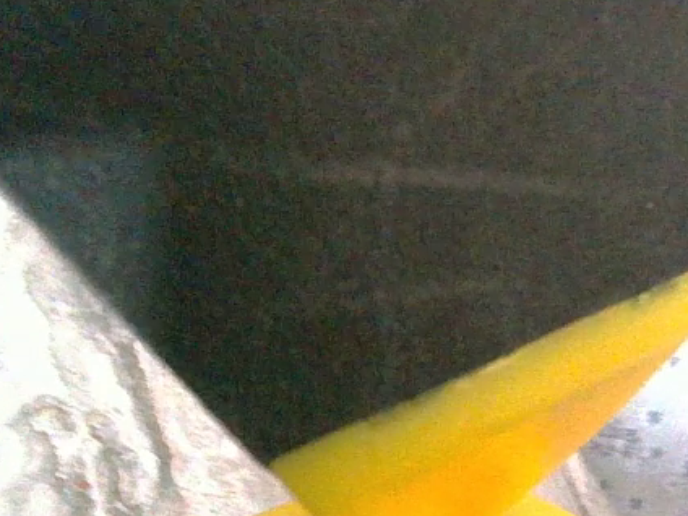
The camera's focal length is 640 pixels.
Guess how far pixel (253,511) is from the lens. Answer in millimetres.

Approx. 371 millimetres.

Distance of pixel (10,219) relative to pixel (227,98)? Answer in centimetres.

Approx. 41.6 centimetres.

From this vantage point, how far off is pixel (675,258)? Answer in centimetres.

Approx. 4.4 centimetres.

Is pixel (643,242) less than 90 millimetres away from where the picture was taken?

Yep.

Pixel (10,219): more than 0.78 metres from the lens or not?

Nope.

